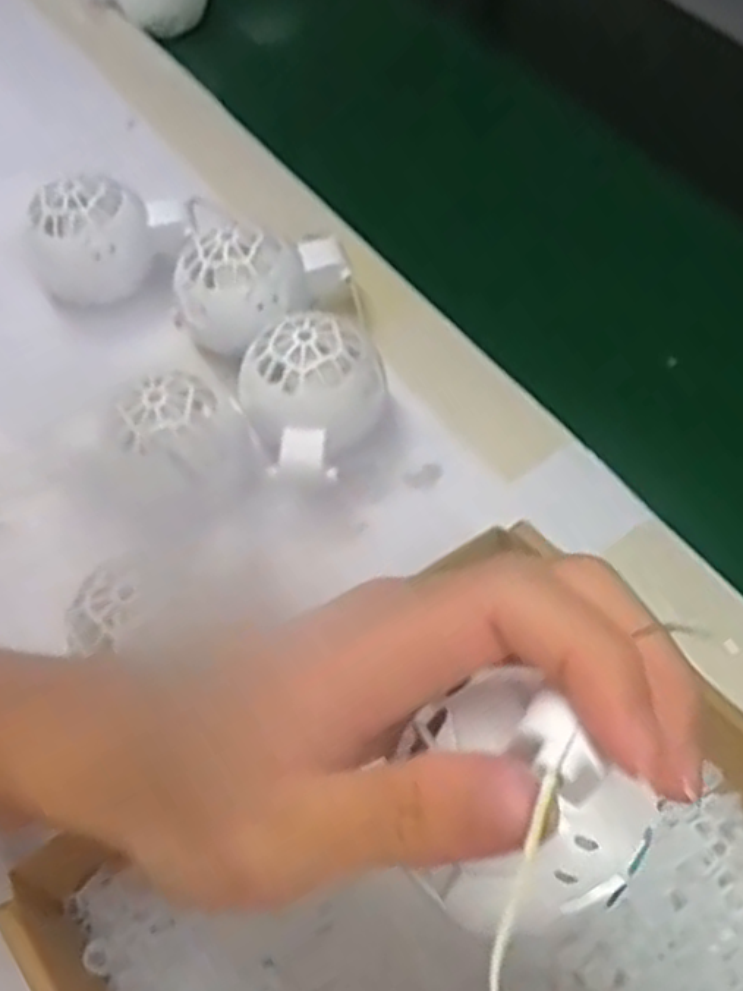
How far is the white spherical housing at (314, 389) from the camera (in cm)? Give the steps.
Opposite edges: (313, 310), (314, 467)
Actual size ≈ 6.8 cm
Size in pixels = √((314 − 313)² + (467 − 310)²) = 157 px
Focal length ≈ 990 px
Distance = focal length × actual size ÷ size in pixels = 990 × 6.8 ÷ 157 = 42.9 cm
